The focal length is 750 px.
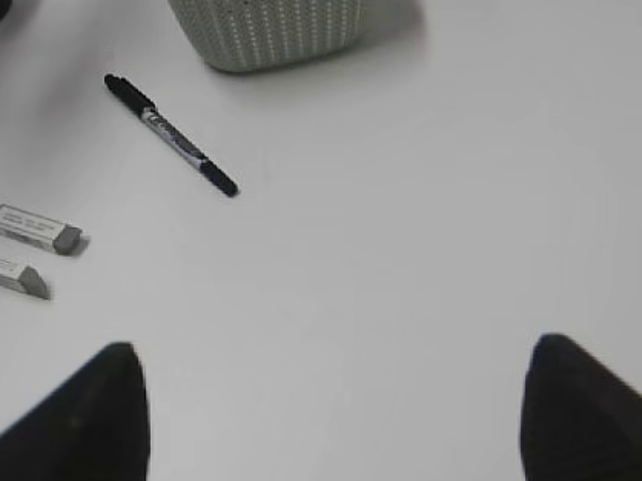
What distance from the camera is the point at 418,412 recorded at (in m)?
0.359

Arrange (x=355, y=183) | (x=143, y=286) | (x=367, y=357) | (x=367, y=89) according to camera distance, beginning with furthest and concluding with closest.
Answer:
(x=367, y=89) > (x=355, y=183) > (x=143, y=286) > (x=367, y=357)

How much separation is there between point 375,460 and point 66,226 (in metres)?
0.219

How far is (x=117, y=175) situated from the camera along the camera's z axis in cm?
46.9

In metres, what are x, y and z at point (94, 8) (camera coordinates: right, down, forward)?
(-0.170, -0.175, 0.576)

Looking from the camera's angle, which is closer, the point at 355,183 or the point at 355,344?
the point at 355,344

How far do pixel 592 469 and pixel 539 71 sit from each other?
1.451 ft

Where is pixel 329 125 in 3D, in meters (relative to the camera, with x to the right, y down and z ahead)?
(0.005, -0.074, 0.482)

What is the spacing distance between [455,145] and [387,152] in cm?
4.2

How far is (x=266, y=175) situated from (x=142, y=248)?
0.085m

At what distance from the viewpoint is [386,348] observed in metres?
0.382

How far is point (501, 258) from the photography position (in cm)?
40.9

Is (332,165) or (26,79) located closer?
(332,165)

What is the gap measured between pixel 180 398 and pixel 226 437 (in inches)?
1.27

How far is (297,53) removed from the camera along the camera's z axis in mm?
517

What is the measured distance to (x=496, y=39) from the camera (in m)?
0.520

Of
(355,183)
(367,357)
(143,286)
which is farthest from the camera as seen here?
(355,183)

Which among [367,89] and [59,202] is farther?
[367,89]

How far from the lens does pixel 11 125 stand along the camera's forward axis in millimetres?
505

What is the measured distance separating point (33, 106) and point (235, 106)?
0.449 feet

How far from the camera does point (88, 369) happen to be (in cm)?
10.8

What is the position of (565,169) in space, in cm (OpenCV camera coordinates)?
(14.6, -4.2, 44.4)

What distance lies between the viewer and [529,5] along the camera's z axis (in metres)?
0.539
